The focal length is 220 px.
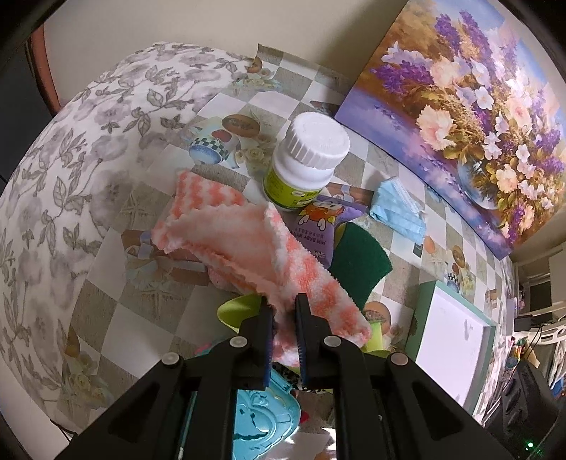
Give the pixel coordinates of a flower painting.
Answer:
(461, 99)

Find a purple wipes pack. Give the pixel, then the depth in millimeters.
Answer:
[318,223], 203 millimeters

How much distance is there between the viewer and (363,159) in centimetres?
30.8

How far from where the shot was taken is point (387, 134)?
1.011 feet

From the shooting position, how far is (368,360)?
6.8 centimetres

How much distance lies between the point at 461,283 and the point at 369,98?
1.170ft

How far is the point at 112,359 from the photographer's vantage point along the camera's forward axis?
0.14m

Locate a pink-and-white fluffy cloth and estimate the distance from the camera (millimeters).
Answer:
(244,245), 138 millimeters

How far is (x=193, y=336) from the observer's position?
17.1 centimetres

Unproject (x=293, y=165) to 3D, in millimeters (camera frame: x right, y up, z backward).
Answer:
(8, 52, -170)

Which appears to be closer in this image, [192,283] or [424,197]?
[192,283]

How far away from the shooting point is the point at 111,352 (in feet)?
0.45

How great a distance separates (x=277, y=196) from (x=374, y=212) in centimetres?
13.3

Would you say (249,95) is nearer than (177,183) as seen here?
No

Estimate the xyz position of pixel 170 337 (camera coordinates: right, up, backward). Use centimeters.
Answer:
(-10.4, -9.8, -16.4)

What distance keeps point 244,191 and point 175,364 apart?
0.647ft

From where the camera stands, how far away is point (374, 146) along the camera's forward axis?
330 millimetres

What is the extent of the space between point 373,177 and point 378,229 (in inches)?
3.30

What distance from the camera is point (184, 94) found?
0.868 feet
